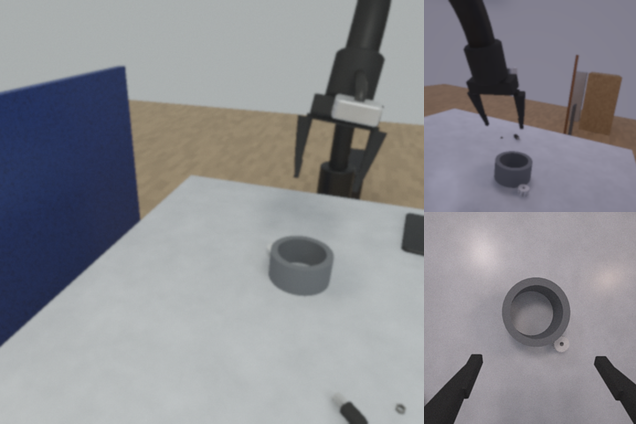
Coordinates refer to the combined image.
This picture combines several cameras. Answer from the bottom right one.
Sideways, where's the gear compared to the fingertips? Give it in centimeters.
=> 5.2 to the right
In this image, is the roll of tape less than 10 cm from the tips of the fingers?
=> No.
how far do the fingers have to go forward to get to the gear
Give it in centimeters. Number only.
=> 12.9
